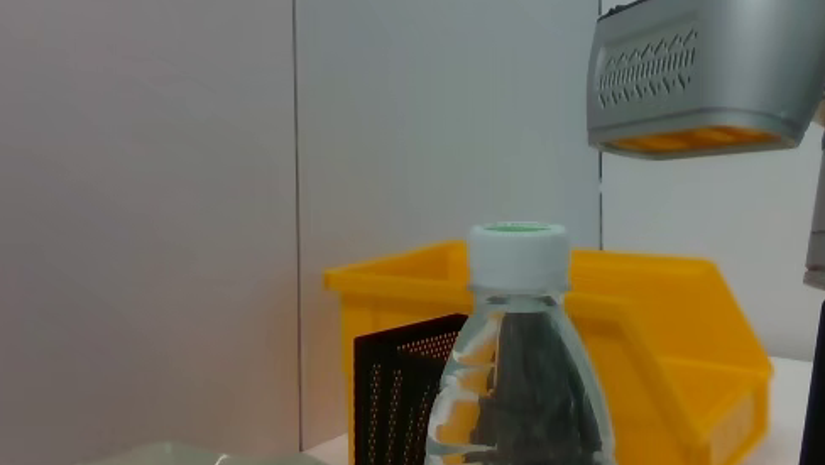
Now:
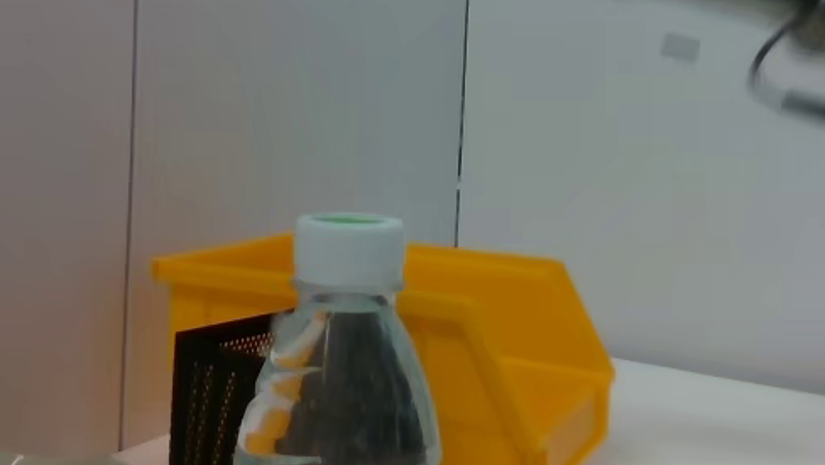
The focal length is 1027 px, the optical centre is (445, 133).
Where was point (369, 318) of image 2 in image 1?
[540, 318]
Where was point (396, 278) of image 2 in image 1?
[563, 280]
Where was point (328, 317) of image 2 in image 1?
[502, 317]
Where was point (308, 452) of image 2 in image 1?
[493, 441]
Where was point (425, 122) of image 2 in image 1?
[564, 129]
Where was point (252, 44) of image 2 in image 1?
[399, 65]
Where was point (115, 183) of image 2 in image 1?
[284, 202]
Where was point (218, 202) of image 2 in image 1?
[376, 215]
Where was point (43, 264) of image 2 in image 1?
[226, 280]
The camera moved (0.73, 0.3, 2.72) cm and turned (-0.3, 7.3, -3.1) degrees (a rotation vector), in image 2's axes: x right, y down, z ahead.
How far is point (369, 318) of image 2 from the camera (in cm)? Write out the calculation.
In image 1: (540, 318)
Lens distortion: small
Corrected for the turn = (540, 318) rotated by (0.3, -7.3, 3.1) degrees = (399, 313)
Shift in x = 399 - 369 = 30 px
Pixels from centre = 399 - 445 = -46 px
Depth = (focal length × move right - pixels from centre × move ahead) / shift = (1027 × 0.73 - (-46) × 2.72) / 30 = (749.71 - (-125.12)) / 30 = 874.83 / 30 = 29.2 cm
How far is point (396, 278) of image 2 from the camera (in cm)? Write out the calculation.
In image 1: (563, 280)
Lens distortion: small
Corrected for the turn = (563, 280) rotated by (0.3, -7.3, 3.1) degrees = (424, 276)
Shift in x = 424 - 396 = 28 px
Pixels from centre = 424 - 445 = -21 px
Depth = (focal length × move right - pixels from centre × move ahead) / shift = (1027 × 0.73 - (-21) × 2.72) / 28 = (749.71 - (-57.12)) / 28 = 806.83 / 28 = 28.8 cm
